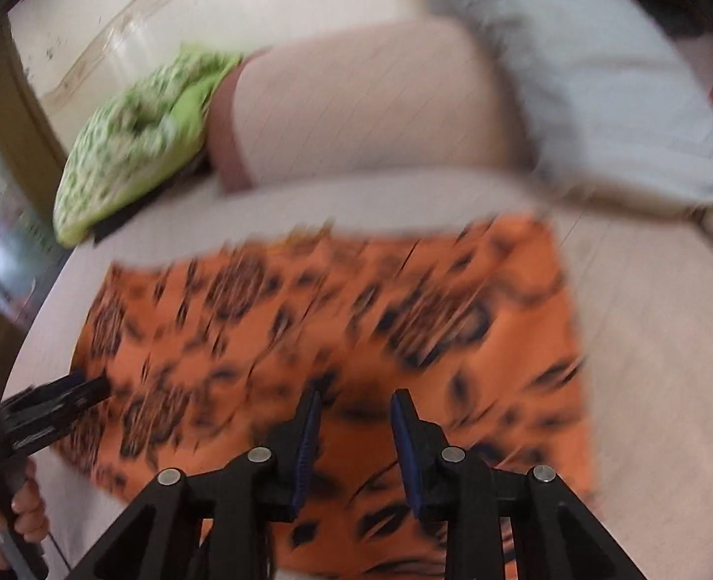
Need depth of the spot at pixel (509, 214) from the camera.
30.5 cm

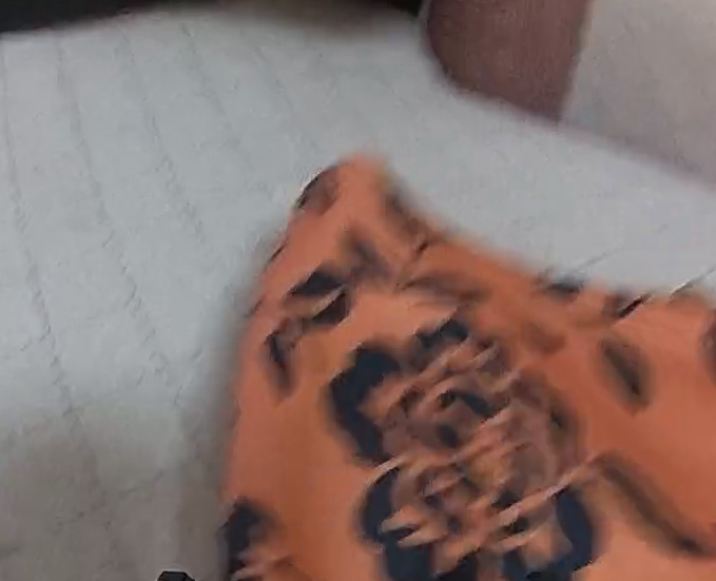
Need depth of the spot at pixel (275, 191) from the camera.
28.4 cm

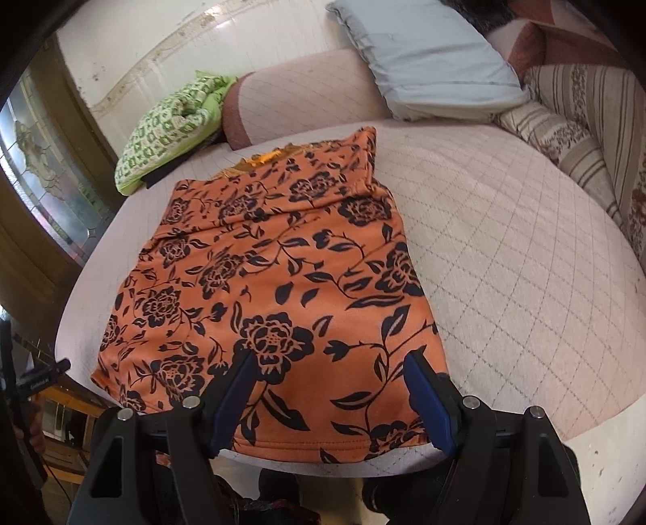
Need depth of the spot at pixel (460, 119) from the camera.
42.8 cm

